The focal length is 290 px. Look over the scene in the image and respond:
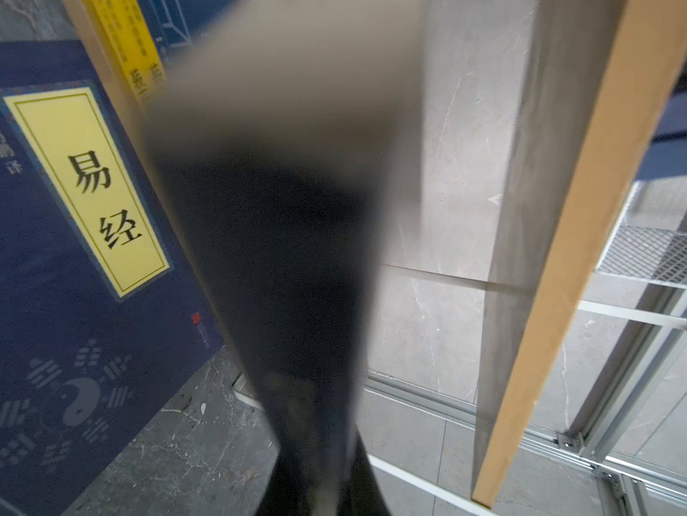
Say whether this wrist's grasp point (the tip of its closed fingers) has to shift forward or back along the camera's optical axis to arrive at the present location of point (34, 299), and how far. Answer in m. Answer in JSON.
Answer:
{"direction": "forward", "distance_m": 0.024}

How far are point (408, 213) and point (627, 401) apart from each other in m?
0.42

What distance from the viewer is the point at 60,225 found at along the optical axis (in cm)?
12.2

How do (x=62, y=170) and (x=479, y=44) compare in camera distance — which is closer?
(x=62, y=170)

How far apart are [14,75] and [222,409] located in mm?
240

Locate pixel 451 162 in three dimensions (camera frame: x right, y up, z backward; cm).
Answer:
(14.6, 12.2, -40.7)

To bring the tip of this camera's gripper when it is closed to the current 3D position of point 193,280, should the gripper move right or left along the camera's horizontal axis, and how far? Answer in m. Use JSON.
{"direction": "left", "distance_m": 0.094}

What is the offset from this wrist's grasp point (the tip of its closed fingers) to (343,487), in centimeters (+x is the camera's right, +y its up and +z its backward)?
(0.7, 0.3, 3.0)

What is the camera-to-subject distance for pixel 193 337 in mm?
195

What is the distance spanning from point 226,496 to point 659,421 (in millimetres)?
639

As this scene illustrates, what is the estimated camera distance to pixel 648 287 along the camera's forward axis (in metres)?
0.40

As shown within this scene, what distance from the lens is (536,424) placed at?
0.60 meters

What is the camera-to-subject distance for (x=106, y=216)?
0.452 ft

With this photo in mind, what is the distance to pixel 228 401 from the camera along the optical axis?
10.03 inches

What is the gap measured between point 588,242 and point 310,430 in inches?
3.49

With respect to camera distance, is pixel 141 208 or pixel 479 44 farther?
pixel 479 44

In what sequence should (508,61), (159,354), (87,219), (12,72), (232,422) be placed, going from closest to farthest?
(12,72) → (87,219) → (159,354) → (232,422) → (508,61)

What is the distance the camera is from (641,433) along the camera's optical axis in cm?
50.9

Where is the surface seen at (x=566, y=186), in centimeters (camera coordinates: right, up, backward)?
(5.6, 1.7, -7.7)

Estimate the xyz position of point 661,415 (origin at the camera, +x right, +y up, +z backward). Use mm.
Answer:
(486, -226, -480)

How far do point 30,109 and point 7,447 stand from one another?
135mm

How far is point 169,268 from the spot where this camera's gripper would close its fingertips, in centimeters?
13.4

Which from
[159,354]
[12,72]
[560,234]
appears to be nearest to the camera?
[560,234]

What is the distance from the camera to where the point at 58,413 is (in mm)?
130

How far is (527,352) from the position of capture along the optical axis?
10.7 cm

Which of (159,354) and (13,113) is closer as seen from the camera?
(13,113)

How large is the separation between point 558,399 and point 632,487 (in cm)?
15.9
